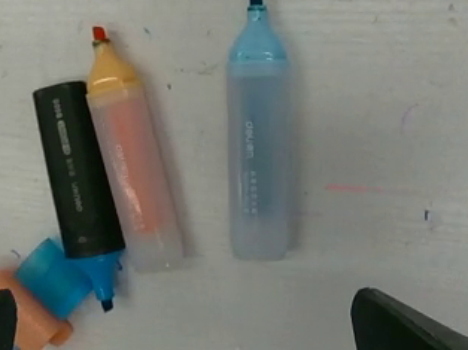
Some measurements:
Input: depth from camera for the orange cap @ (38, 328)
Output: It's 0.256 meters away.
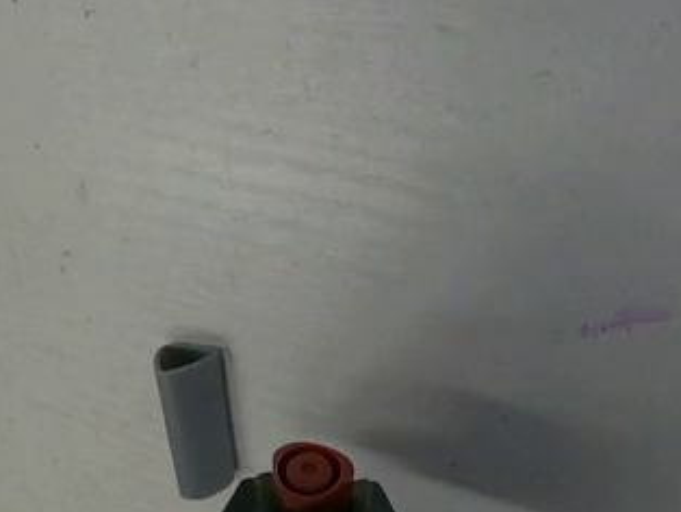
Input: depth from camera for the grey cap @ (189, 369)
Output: It's 0.160 meters away.
